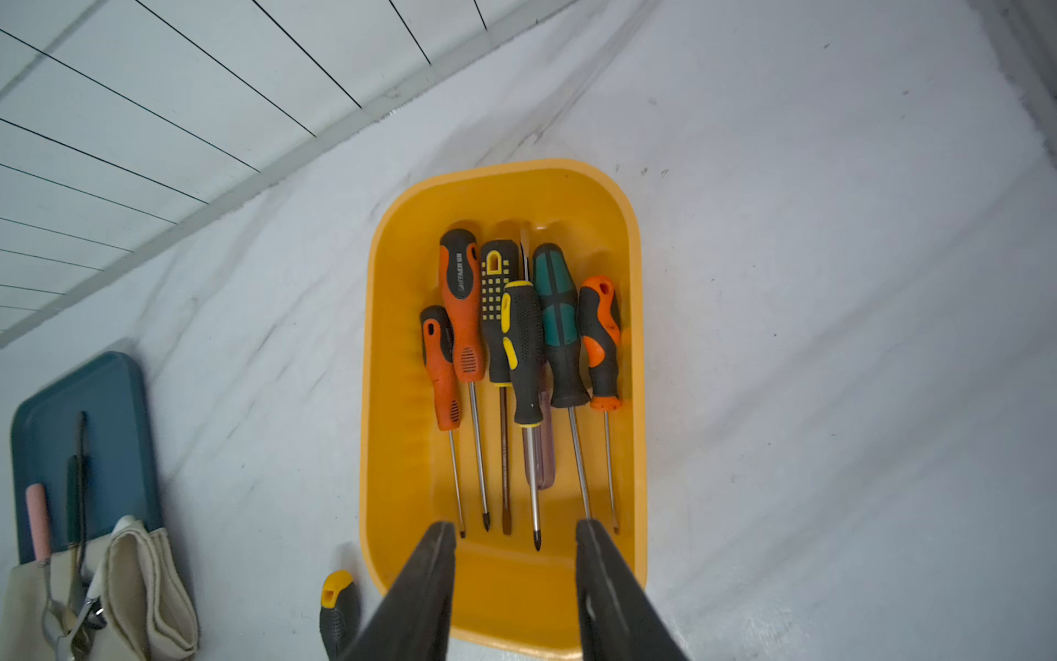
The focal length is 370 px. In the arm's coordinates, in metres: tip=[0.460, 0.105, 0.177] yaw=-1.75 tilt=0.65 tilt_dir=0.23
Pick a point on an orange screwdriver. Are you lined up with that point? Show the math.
Orange screwdriver: at (460, 263)
Where the gripper would land if lowered straight down: (586, 444)
Offset right in the image: about -0.077 m
Offset up in the image: about 0.111 m
Image right, in the arm's axes = (cos(yaw), sin(yaw)) = (cos(-1.75), sin(-1.75)) = (-0.178, -0.984)
Image up, in the arm's axes = (-sin(yaw), cos(yaw)) = (0.984, -0.178)
Move = offset right * image right + offset up * image up = -0.077 * (-0.178, -0.984) + 0.111 * (0.984, -0.178) = (0.123, 0.056) m
New position = tip + move = (0.460, 0.105) + (0.123, 0.056) = (0.583, 0.161) m
Distance to move = sqrt(0.123^2 + 0.056^2) = 0.135 m
Lined up (within 0.02 m)? 0.135 >= 0.02, so no
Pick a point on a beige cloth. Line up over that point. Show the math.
Beige cloth: at (152, 623)
Where the gripper would land if lowered straight down: (586, 444)
Offset right in the image: about -0.365 m
Offset up in the image: about -0.156 m
Image right, in the arm's axes = (cos(yaw), sin(yaw)) = (cos(-1.75), sin(-1.75)) = (-0.178, -0.984)
Image up, in the arm's axes = (-sin(yaw), cos(yaw)) = (0.984, -0.178)
Move = offset right * image right + offset up * image up = -0.365 * (-0.178, -0.984) + (-0.156) * (0.984, -0.178) = (-0.089, 0.387) m
New position = tip + move = (0.460, 0.105) + (-0.089, 0.387) = (0.371, 0.492) m
Distance to move = sqrt((-0.089)^2 + 0.387^2) = 0.397 m
Already lined up (within 0.02 m)? 0.397 >= 0.02, so no
